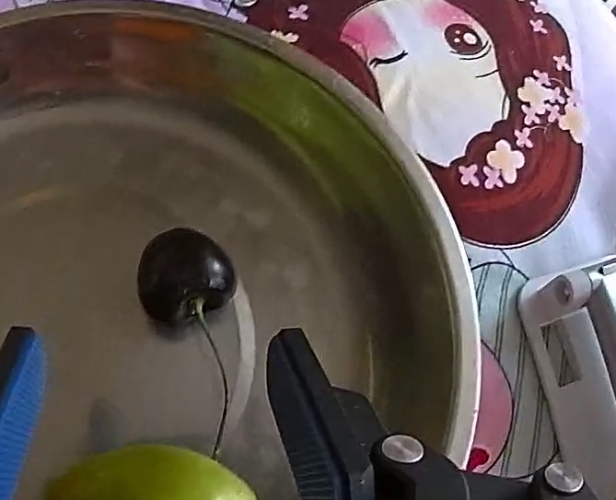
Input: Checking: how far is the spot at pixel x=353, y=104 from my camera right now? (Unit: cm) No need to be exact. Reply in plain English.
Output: 18 cm, roughly.
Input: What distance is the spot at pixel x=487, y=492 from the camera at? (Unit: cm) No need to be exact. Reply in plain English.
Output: 8 cm or so.
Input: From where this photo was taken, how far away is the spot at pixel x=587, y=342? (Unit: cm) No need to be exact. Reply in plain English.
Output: The camera is 19 cm from the spot at pixel x=587, y=342.
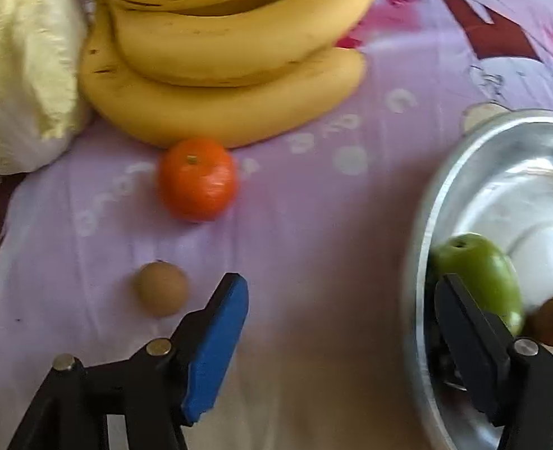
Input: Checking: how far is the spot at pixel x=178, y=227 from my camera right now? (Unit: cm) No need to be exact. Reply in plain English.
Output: 17 cm, roughly.
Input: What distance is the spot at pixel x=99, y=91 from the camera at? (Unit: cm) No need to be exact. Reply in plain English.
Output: 16 cm or so.
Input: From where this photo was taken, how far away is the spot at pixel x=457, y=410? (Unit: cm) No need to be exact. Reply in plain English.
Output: The camera is 13 cm from the spot at pixel x=457, y=410.
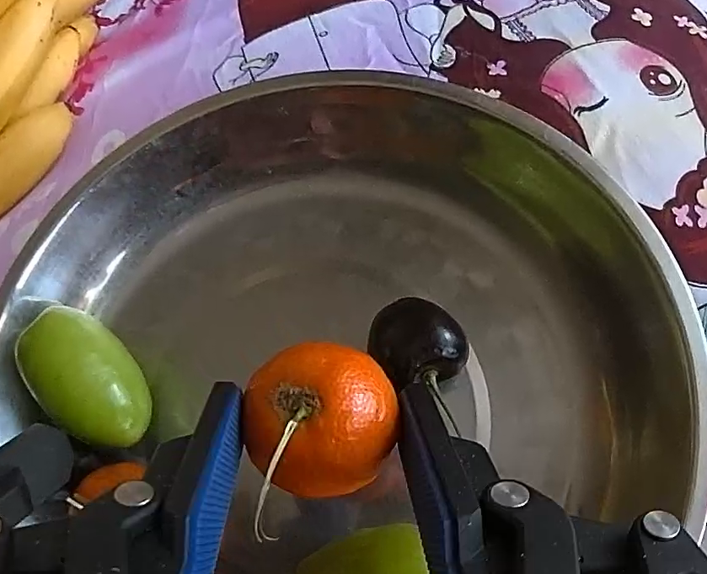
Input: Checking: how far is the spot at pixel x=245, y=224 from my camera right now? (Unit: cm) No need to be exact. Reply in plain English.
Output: 19 cm, roughly.
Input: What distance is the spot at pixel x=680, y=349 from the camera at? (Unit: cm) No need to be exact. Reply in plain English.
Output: 12 cm or so.
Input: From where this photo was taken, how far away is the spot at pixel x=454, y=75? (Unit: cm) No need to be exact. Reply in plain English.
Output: The camera is 21 cm from the spot at pixel x=454, y=75.
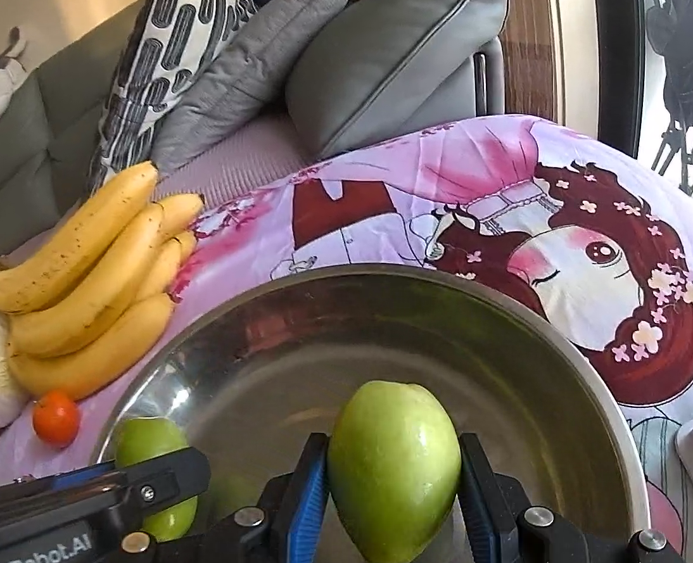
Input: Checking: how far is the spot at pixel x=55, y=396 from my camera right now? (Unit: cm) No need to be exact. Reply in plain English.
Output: 21 cm, roughly.
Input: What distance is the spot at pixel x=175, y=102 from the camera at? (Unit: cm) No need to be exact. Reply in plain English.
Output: 49 cm or so.
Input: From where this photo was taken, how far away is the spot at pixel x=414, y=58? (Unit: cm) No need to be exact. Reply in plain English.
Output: The camera is 37 cm from the spot at pixel x=414, y=58.
